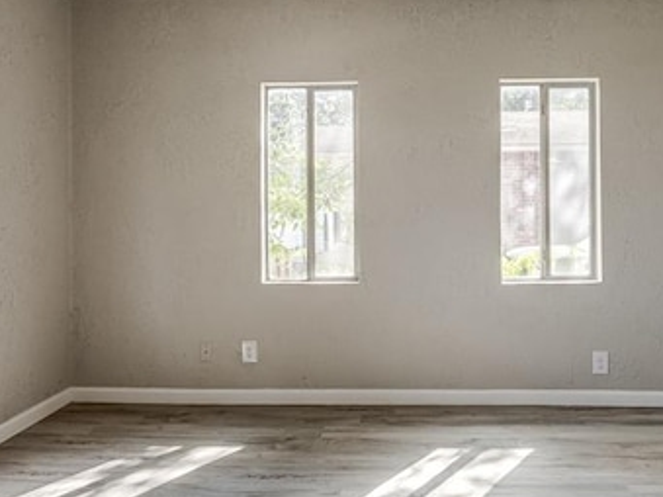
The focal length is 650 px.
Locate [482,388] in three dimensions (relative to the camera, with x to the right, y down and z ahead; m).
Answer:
(0.95, 0.87, 4.07)

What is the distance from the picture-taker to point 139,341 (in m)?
4.32

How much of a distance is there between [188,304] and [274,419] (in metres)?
0.93

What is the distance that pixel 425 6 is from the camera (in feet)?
13.0

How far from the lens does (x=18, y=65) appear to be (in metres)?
3.77

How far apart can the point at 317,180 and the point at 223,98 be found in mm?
786

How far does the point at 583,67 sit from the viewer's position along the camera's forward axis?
12.7 ft

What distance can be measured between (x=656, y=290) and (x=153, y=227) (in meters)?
3.19

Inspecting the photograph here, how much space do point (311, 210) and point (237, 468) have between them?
1.65m

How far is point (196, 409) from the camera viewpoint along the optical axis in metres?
4.15

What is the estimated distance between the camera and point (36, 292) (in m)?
4.02

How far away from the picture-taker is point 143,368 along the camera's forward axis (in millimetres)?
4326

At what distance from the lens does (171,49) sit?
416 centimetres

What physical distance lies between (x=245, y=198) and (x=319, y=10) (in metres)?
1.27

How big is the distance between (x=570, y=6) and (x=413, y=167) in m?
1.40

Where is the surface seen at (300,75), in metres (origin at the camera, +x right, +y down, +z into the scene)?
(-0.19, -1.10, 4.08)

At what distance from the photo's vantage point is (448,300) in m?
4.07

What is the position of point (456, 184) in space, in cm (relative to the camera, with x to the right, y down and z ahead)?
(79, -40, 401)
